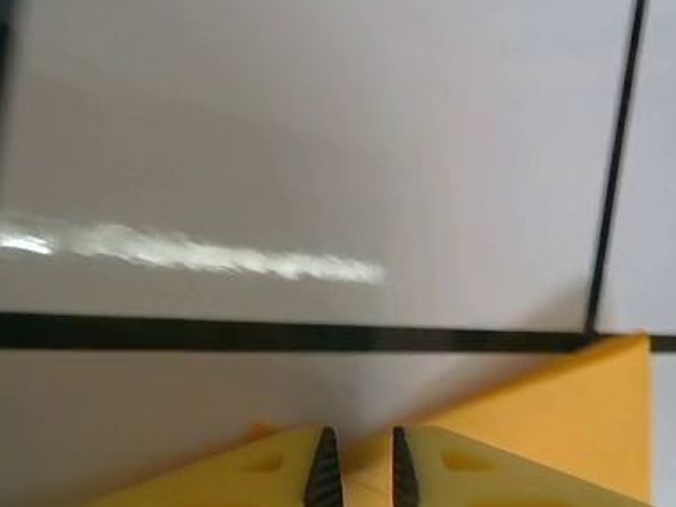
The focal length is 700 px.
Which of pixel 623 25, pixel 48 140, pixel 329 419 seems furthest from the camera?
pixel 623 25

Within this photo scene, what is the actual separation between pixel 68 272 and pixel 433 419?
2.30 inches

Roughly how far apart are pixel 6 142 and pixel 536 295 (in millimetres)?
83

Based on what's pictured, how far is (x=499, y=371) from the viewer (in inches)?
4.50

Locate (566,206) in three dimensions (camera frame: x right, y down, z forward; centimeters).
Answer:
(3.9, -0.8, 11.7)

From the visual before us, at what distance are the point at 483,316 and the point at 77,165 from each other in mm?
65

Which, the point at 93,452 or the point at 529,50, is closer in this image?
the point at 93,452

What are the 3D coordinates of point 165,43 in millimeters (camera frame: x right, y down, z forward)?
(-19, -23, 77)

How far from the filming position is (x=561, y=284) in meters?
0.120

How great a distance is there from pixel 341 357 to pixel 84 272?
0.037 meters

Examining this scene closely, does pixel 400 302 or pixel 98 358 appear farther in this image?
pixel 400 302

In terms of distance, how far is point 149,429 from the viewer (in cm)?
8.4

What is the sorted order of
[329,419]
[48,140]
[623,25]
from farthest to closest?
1. [623,25]
2. [329,419]
3. [48,140]

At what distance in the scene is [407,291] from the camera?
101mm

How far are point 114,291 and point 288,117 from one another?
2.9 centimetres

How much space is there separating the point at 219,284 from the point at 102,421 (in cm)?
2.0

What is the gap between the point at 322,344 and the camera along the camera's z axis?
0.095 m

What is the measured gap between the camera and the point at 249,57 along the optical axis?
0.271ft

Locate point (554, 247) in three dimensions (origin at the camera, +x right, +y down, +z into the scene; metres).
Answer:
(0.036, -0.001, 0.117)

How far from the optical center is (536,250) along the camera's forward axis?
0.377 feet

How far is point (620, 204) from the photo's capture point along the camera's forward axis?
125mm

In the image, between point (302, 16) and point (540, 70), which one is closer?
point (302, 16)

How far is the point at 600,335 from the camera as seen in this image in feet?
0.419
